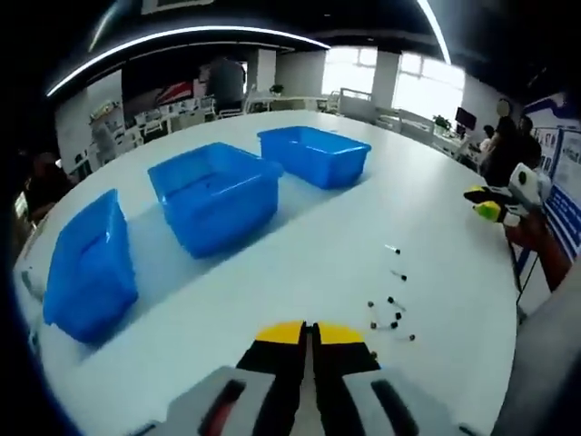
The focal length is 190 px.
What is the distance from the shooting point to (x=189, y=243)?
0.143 metres

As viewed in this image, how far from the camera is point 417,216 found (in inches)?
9.29

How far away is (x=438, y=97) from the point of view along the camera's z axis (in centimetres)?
252.1

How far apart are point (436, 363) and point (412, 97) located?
4.930 m

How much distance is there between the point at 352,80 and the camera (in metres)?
3.503

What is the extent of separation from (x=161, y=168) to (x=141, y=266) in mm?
144

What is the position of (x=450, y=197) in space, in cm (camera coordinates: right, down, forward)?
(30.5, -8.0, 30.6)

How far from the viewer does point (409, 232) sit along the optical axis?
207 millimetres

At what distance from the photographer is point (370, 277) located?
0.158m

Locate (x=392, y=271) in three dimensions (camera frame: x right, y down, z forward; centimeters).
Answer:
(8.3, 3.3, 16.4)

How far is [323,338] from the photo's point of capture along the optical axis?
86 millimetres

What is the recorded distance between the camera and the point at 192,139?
0.482 meters

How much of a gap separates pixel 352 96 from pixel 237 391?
7.661 ft

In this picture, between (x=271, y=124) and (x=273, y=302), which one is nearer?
(x=273, y=302)

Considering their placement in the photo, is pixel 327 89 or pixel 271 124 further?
pixel 327 89

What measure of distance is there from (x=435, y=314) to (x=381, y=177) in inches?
10.19

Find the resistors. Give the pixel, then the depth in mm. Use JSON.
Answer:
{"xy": [390, 301], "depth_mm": 139}

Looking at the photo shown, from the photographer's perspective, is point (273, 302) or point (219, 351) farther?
point (273, 302)
